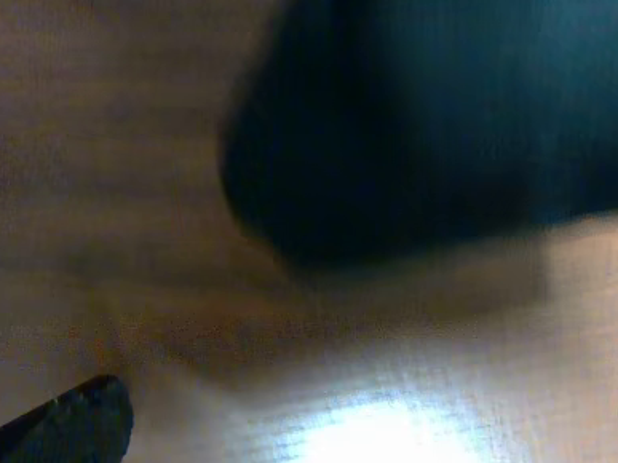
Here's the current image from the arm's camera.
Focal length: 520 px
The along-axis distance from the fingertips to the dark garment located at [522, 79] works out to 4.7 cm.
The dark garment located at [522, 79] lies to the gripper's right.
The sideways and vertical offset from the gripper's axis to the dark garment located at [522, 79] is 3.3 cm to the right and 4.9 cm up.
